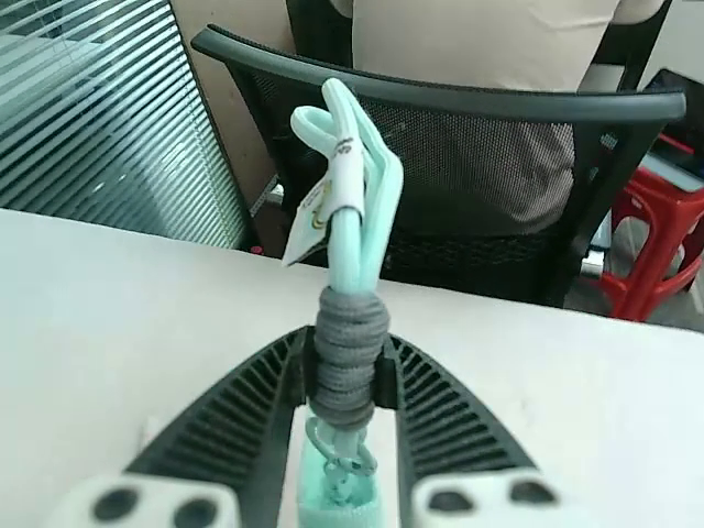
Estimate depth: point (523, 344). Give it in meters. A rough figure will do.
0.47 m.
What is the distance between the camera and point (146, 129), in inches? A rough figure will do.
41 in.
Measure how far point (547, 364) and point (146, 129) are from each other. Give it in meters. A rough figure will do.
0.94 m.
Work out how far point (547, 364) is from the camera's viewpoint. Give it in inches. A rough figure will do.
18 in.
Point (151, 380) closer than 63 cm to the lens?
Yes.
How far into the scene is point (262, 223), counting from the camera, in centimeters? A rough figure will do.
135 cm.
